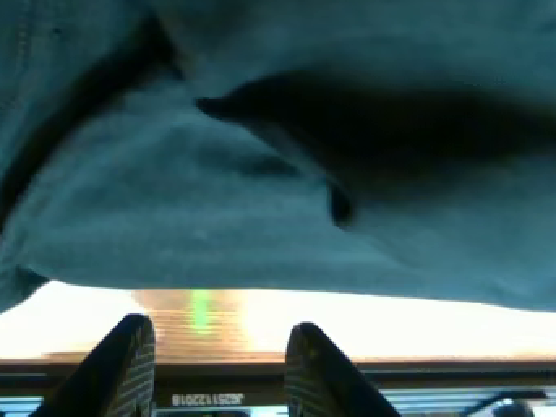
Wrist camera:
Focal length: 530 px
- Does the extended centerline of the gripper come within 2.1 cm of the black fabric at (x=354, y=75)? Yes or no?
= No.
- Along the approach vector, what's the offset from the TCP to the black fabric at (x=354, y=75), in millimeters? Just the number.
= 77
